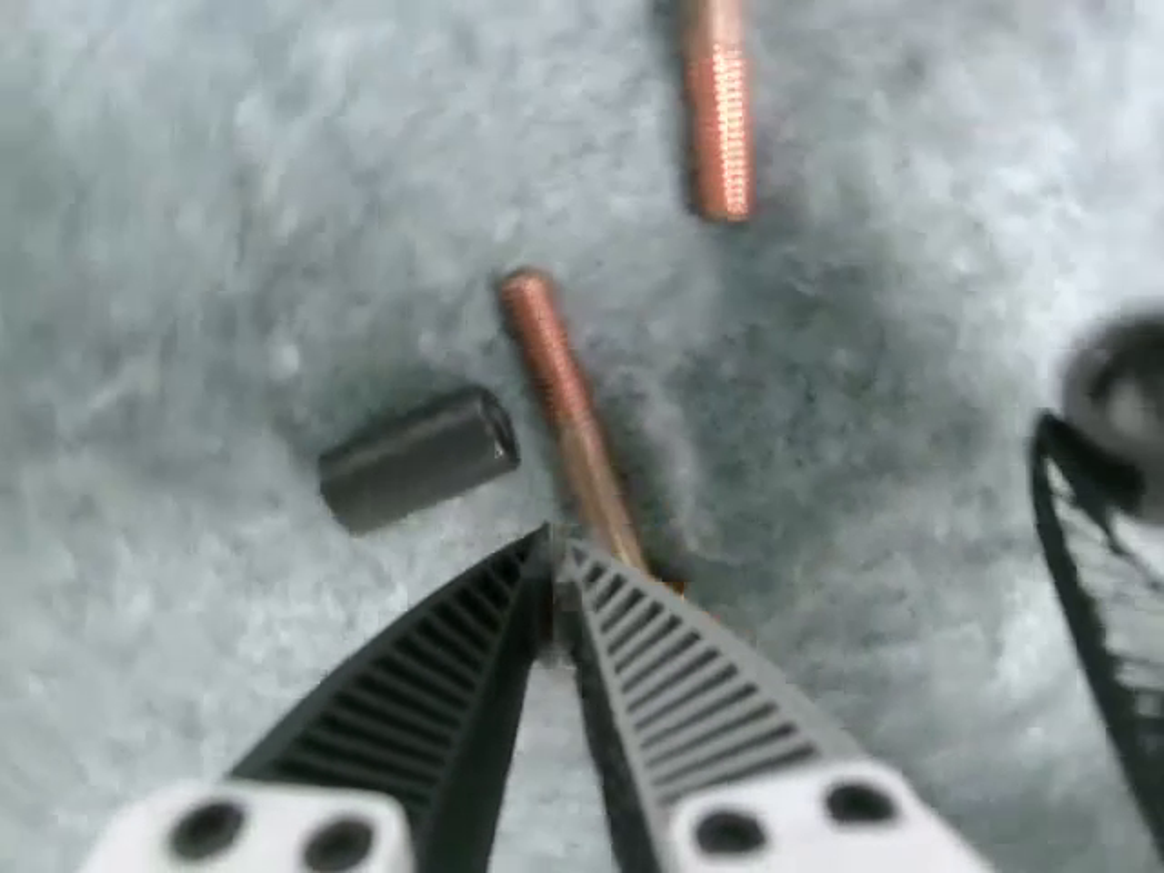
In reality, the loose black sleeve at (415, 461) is 1.8 centimetres wide.
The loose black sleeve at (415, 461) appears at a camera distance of 14.9 centimetres.
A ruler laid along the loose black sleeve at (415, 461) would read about 3.7 centimetres.
